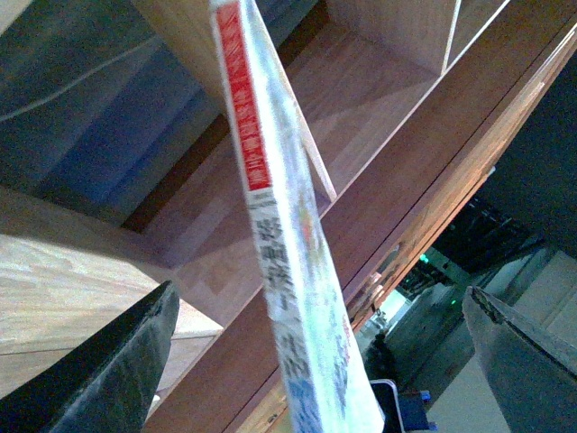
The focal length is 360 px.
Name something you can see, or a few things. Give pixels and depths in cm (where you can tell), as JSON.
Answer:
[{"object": "white-spined book", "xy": [279, 234]}, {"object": "shelf", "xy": [379, 126], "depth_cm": 71.0}]

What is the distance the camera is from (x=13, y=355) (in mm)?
311

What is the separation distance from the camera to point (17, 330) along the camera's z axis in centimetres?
31.5

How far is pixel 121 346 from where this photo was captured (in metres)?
0.073

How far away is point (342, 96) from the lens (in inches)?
29.43

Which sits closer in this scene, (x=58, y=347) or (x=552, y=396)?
(x=552, y=396)

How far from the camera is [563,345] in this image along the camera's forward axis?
3.01 inches

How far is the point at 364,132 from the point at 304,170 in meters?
0.606

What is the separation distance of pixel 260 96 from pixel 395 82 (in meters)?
0.715

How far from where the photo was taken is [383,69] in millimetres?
741

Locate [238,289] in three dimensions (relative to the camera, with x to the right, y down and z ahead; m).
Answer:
(-0.093, 0.127, 0.677)

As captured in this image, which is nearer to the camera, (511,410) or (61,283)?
(511,410)

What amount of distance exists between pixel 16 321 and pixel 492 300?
383 millimetres

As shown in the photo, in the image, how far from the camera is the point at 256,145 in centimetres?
9.3

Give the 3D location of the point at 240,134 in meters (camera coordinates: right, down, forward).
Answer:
(-0.013, -0.023, 0.094)

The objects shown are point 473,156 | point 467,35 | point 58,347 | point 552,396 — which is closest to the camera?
point 552,396

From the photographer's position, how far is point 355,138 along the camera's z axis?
28.12 inches

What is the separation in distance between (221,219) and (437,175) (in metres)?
0.457
